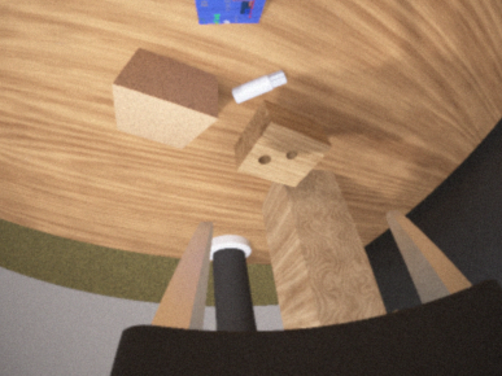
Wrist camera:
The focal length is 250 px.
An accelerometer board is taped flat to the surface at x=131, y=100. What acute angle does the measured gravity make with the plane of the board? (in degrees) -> 55
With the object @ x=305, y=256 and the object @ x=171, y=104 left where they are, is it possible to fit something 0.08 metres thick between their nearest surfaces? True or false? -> true
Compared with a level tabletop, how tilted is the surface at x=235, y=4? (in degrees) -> 48
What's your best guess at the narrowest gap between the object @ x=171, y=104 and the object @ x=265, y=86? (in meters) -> 0.02
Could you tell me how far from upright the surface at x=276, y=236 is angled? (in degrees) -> 0
